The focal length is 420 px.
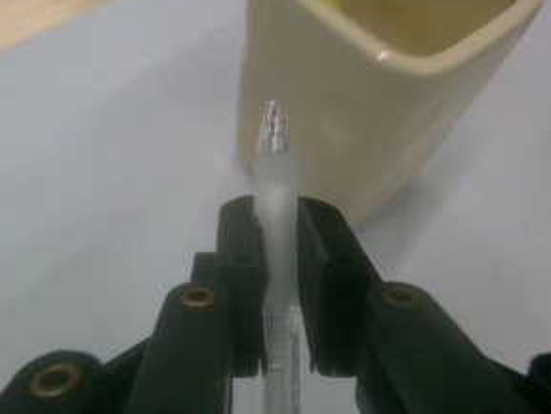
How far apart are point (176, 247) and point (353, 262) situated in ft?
0.44

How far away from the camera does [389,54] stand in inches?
4.75

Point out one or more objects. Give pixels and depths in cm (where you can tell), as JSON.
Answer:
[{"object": "clear pen", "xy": [275, 178]}, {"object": "cream square cup", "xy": [376, 92], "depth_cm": 12.8}]

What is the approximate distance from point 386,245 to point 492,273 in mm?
54

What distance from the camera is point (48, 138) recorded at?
0.704 feet

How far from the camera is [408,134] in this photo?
5.67 inches

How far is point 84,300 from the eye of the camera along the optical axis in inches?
6.87

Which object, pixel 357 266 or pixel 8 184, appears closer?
pixel 357 266

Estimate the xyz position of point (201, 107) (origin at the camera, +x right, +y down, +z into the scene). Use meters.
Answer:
(-0.044, -0.059, 0.242)

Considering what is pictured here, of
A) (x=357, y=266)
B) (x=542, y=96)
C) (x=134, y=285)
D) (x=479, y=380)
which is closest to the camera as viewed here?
(x=479, y=380)

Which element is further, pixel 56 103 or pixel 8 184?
pixel 56 103

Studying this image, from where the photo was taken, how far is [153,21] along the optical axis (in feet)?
0.91

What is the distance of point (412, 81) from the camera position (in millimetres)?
122

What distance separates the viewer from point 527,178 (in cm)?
25.2

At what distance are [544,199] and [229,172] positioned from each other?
176 mm

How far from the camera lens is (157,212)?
0.20 m

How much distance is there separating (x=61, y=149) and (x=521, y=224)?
0.25 meters

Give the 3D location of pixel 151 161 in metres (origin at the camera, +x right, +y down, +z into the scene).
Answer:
(-0.067, -0.025, 0.217)
